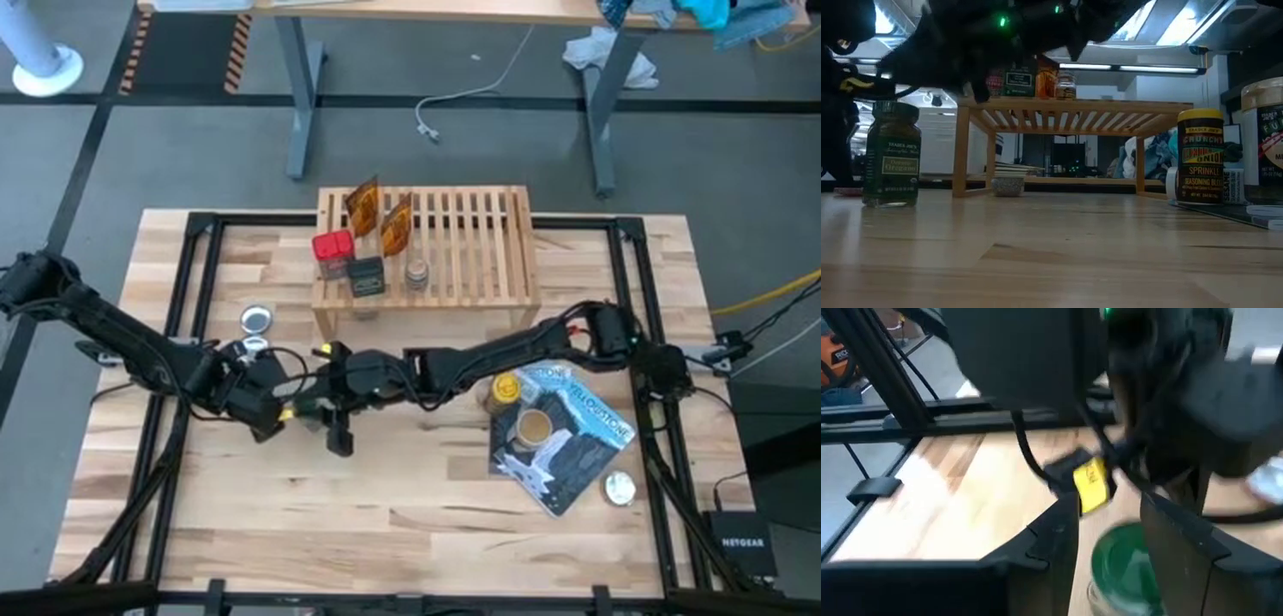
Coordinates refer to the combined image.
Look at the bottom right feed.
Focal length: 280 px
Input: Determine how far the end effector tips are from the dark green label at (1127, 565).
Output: 1.1 inches
